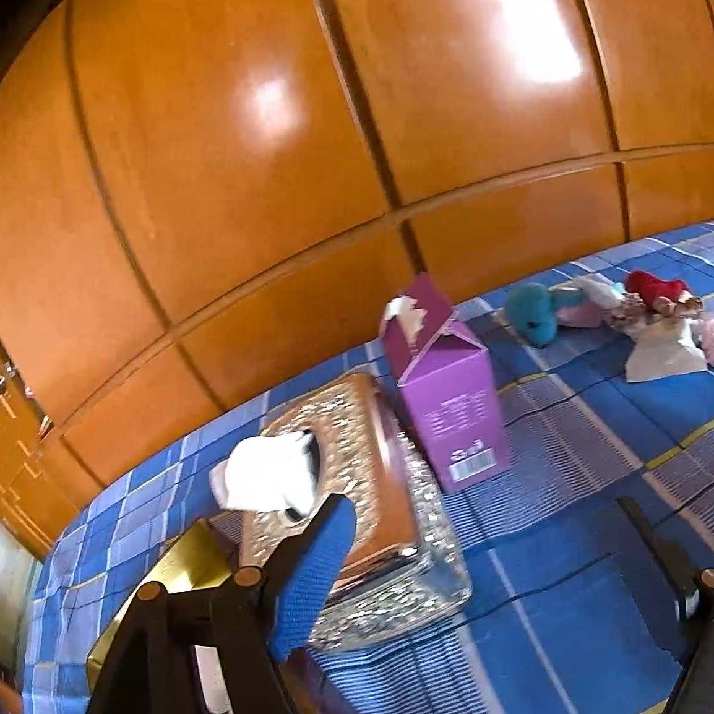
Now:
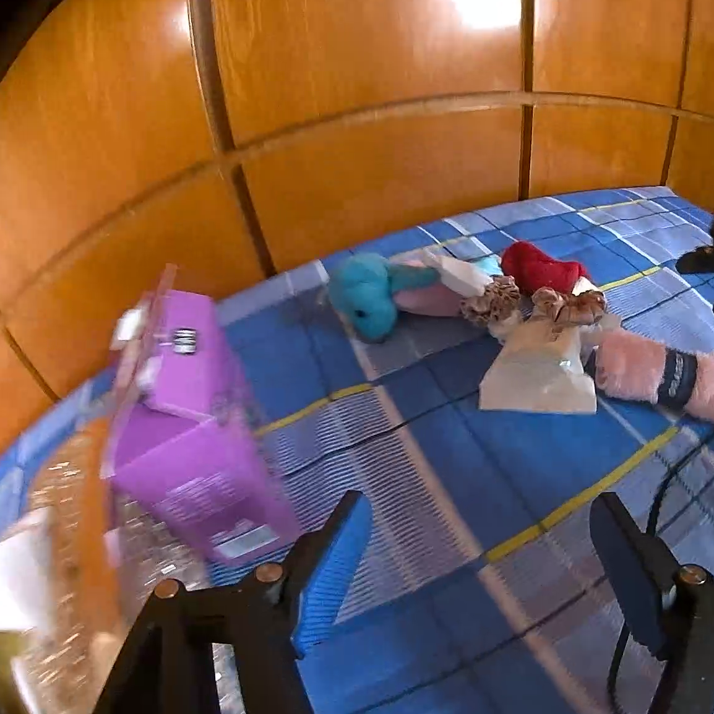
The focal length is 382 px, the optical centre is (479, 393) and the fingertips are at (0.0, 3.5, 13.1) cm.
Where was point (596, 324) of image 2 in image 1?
[699, 318]
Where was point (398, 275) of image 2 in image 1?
[557, 296]
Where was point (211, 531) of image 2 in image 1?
[455, 448]
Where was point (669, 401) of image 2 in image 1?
out of view
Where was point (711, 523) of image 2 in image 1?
out of view
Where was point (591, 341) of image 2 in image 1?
[697, 331]
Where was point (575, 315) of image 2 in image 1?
[684, 311]
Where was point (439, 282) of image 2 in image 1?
[587, 299]
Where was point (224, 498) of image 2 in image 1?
[475, 415]
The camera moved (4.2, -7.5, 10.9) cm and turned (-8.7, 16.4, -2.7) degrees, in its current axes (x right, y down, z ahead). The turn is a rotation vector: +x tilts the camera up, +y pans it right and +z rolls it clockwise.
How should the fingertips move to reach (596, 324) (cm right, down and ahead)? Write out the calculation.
In image 1: (699, 318)
Lens distortion: too large to triangulate
Depth by eye: about 26.5 cm
Right of the camera: about 8.5 cm
Down from the camera: about -5.0 cm
Offset = (right, down, depth) - fingertips = (8.5, -5.0, 26.5) - (0.0, 3.5, 13.1) = (8.5, -8.5, 13.4) cm
Between the fingers? no
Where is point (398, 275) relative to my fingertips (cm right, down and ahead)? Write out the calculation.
In image 1: (557, 296)
Lens distortion: too large to triangulate
Depth by eye: about 28.8 cm
Right of the camera: about -6.4 cm
Down from the camera: about -9.4 cm
Offset = (right, down, depth) - fingertips = (-6.4, -9.4, 28.8) - (0.0, 3.5, 13.1) = (-6.4, -12.9, 15.7) cm
Between the fingers? no
